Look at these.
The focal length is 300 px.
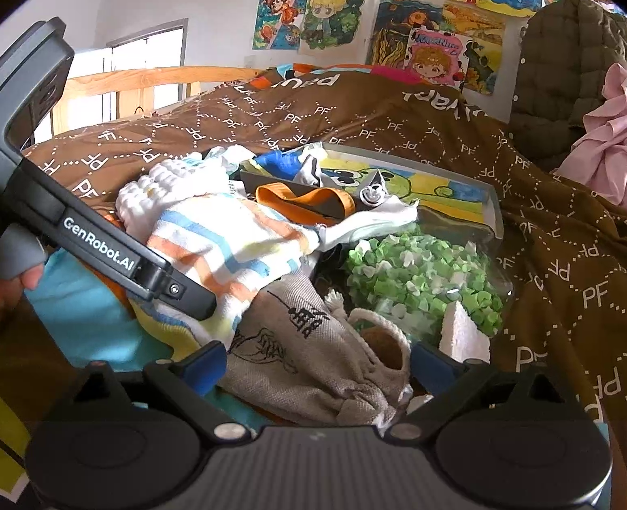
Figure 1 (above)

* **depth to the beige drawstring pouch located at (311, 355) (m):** 0.146
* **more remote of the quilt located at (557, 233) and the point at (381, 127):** point at (381, 127)
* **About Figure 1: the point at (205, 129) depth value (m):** 0.518
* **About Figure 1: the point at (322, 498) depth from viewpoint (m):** 0.036
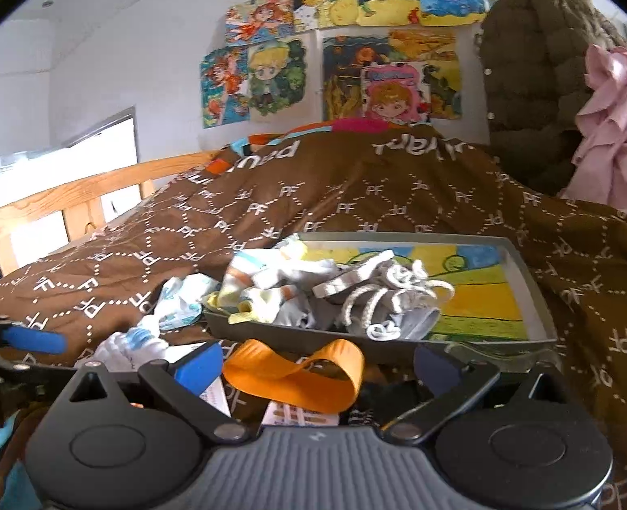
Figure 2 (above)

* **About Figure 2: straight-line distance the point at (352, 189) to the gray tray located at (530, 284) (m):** 0.389
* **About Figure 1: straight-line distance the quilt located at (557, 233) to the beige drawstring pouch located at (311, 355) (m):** 0.399
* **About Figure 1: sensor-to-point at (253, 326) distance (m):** 0.177
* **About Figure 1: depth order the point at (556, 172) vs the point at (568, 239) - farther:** point at (556, 172)
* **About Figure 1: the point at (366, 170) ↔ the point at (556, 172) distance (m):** 0.403
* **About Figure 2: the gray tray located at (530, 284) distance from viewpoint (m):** 0.270
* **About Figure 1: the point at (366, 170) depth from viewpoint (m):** 0.547
